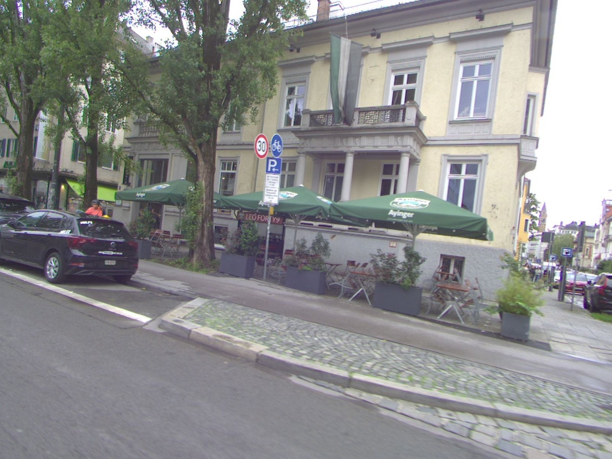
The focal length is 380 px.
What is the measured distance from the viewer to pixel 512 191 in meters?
13.8

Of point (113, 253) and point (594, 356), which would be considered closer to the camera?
point (594, 356)

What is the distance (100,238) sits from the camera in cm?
758

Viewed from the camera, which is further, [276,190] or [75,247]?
[276,190]

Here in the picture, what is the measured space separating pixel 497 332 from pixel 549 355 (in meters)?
1.39

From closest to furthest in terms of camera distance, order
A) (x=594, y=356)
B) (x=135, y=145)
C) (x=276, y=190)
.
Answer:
(x=594, y=356)
(x=276, y=190)
(x=135, y=145)

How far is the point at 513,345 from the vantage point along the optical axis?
6.79 m

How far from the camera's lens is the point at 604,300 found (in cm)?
1511

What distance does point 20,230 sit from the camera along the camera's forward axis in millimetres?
8282

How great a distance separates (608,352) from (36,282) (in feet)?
36.0

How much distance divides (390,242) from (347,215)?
5.43 metres

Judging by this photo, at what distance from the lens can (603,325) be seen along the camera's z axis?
11362mm

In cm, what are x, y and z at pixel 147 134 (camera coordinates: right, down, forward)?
(-920, -531, 2181)

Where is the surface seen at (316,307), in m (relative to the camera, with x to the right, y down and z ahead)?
(0.21, 1.57, 7.84)

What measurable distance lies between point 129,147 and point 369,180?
17079 mm

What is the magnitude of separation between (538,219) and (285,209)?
2579 inches

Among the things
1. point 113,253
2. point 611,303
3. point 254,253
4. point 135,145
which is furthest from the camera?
point 135,145

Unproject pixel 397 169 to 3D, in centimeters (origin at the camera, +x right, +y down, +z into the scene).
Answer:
(389, -245, 1617)

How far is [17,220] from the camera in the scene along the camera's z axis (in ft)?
27.4

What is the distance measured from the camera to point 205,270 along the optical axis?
446 inches

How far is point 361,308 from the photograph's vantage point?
8166 mm

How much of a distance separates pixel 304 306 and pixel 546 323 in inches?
270
